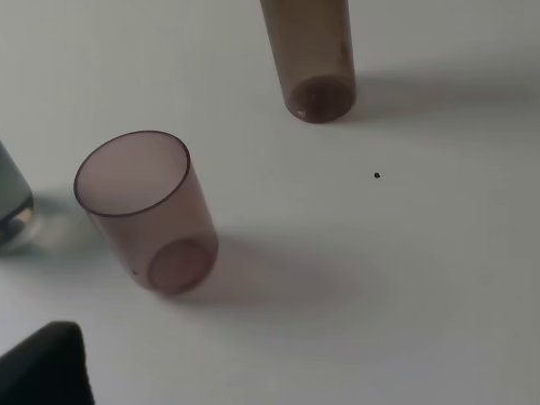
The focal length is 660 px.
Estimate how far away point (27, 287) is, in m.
0.436
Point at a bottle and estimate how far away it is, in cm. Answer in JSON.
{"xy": [305, 21], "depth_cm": 45.8}
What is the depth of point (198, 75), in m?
0.580
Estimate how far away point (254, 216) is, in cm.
46.0
